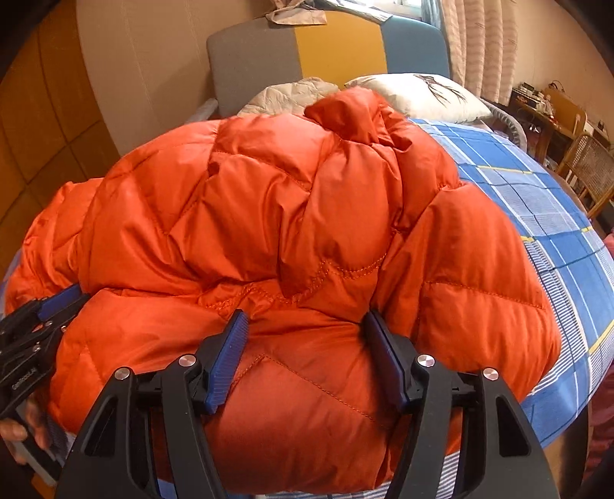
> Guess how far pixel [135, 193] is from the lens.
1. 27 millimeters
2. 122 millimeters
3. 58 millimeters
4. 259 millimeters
2.
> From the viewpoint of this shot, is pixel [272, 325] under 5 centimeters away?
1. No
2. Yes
1.
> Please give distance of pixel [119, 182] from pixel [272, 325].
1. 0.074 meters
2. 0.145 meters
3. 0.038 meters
2.
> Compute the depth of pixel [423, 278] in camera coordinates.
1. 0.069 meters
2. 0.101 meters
2.
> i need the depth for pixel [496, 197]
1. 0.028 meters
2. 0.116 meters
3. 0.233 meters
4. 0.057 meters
3.
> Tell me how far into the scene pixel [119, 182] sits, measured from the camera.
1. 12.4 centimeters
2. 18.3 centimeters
1.
